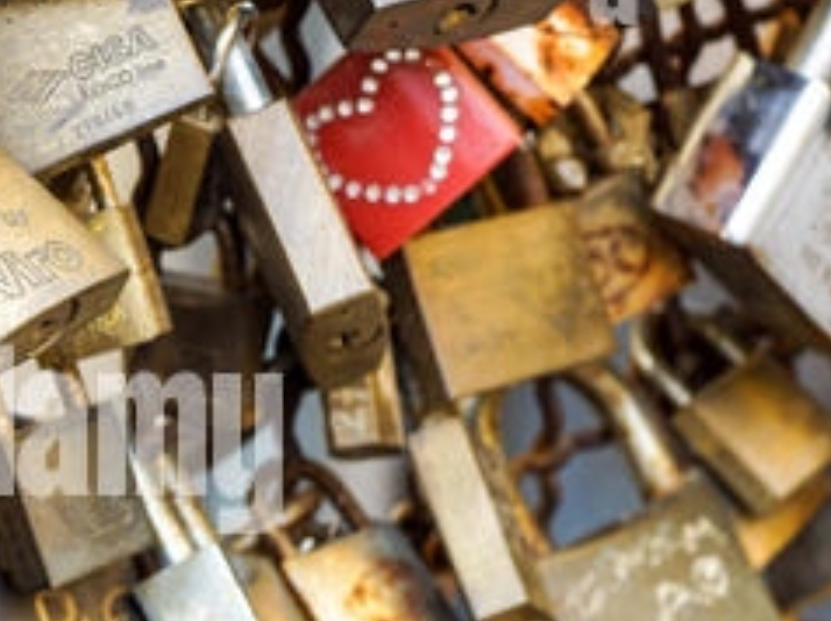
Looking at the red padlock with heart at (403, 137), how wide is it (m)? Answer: Approximately 0.033 m.
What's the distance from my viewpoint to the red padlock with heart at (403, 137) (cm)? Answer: Approximately 61.3 cm.
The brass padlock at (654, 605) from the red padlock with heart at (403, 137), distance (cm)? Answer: Approximately 10.5 cm.
